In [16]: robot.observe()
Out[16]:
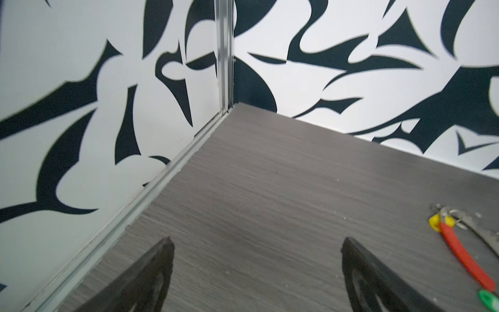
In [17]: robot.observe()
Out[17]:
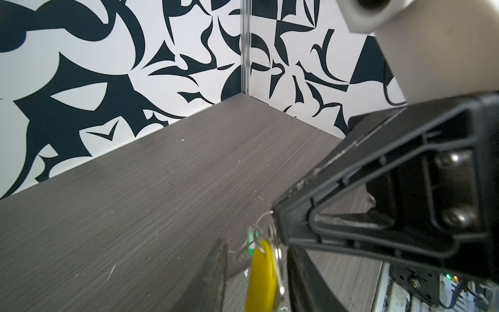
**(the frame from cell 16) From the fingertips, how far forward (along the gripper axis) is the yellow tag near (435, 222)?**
139 millimeters along the approach axis.

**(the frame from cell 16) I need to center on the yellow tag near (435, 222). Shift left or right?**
I'd say right.

